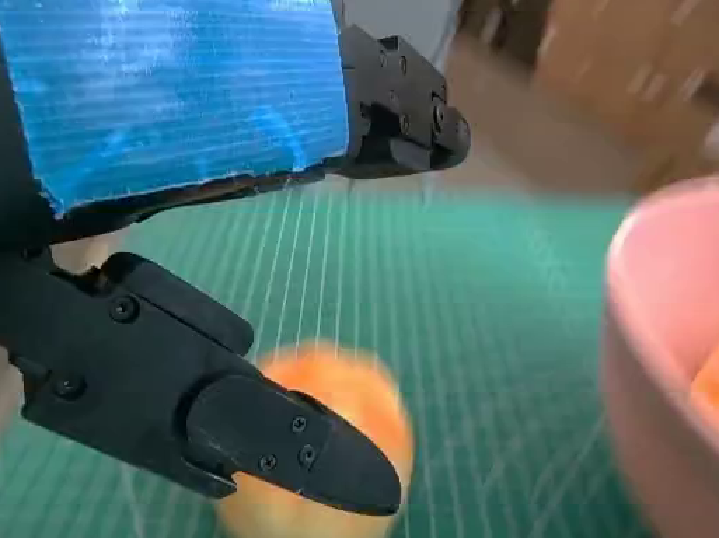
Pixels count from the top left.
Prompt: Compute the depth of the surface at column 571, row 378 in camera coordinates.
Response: About 0.26 m

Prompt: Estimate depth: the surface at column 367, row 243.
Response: About 0.34 m

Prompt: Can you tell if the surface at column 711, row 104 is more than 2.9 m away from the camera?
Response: No

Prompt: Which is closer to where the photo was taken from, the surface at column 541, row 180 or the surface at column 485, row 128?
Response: The surface at column 541, row 180

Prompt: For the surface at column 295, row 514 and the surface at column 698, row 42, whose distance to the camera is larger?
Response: The surface at column 698, row 42

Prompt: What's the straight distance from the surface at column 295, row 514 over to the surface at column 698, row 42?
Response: About 2.13 m

